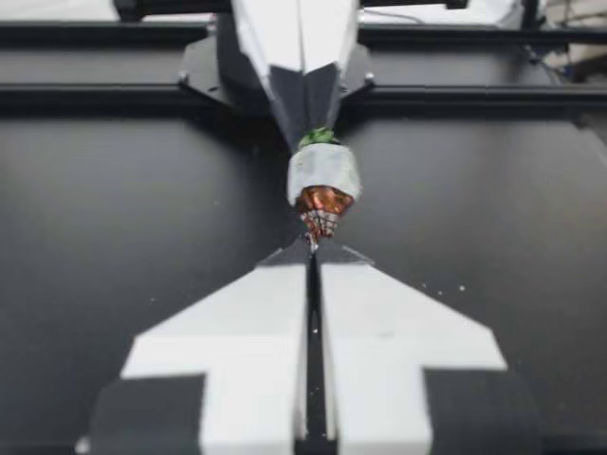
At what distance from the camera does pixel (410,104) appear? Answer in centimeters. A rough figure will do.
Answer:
roughly 62 centimeters
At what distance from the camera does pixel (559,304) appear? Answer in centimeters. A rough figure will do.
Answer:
roughly 42 centimeters
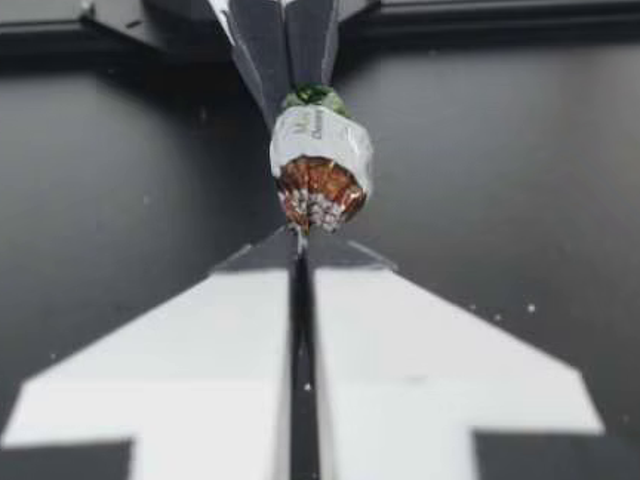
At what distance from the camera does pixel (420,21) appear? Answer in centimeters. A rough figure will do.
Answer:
roughly 62 centimeters
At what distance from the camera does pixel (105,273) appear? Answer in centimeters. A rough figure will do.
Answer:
roughly 45 centimeters
